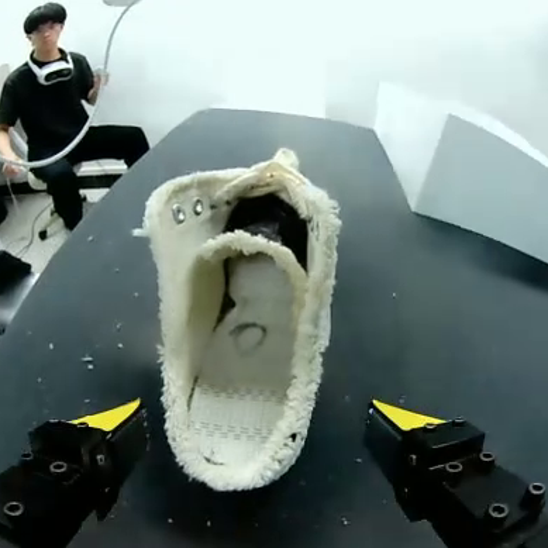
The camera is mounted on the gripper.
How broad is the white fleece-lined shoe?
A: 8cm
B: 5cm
A
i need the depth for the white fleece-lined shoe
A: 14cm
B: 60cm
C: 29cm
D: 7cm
A
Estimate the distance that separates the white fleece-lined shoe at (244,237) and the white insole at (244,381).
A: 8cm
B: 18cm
A
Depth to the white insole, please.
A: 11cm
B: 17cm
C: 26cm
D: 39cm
B
